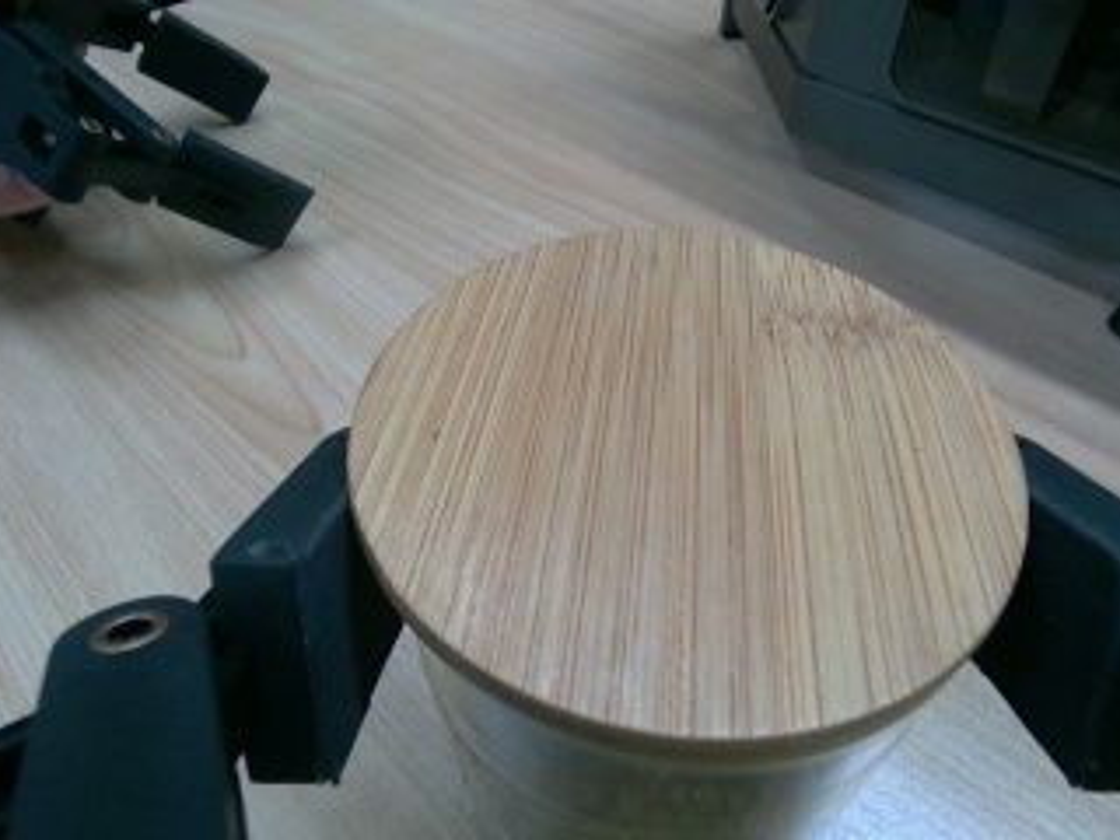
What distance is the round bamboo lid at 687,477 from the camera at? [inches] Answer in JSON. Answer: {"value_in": 2.4}
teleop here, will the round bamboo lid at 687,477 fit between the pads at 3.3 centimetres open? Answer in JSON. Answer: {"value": false}
